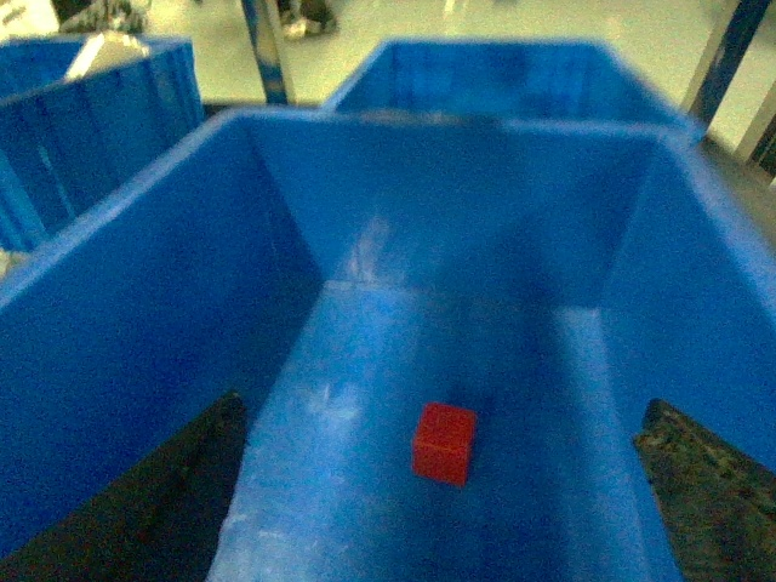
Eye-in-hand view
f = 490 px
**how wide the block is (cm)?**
approximately 3.6 centimeters

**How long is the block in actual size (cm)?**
approximately 5.2 centimeters

